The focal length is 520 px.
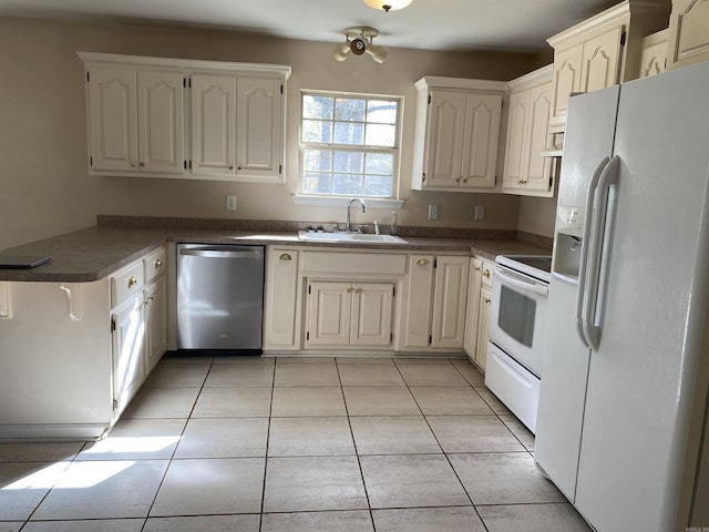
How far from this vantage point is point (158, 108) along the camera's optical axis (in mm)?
3715

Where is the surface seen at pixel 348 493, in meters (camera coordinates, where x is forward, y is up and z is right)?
(2.21, -0.96, -0.03)

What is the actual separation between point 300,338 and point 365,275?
667 mm

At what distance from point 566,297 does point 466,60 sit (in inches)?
108

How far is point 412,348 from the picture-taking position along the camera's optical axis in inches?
155

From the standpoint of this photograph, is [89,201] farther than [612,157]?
Yes

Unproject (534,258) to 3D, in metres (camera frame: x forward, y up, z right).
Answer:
(3.21, 0.04, 1.11)

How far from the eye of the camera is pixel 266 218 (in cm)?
425

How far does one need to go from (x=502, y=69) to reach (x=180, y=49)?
8.44ft

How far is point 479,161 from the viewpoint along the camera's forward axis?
4.06 meters

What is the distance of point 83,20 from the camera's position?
379cm

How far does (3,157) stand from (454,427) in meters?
3.76

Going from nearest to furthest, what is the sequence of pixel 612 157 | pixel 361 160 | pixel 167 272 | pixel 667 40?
pixel 612 157, pixel 667 40, pixel 167 272, pixel 361 160

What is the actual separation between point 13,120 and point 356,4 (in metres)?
2.69

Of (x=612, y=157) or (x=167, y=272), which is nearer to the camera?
(x=612, y=157)

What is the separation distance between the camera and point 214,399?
122 inches

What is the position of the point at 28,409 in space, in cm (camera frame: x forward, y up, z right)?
(245, -68, -154)

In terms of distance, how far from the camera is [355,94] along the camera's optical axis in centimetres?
420

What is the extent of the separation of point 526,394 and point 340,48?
260 centimetres

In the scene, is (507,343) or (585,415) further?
(507,343)

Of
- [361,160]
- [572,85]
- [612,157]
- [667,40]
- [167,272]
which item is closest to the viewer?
[612,157]

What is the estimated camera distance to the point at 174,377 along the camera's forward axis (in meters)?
3.40

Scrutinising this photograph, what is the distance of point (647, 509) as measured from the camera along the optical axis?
163 cm
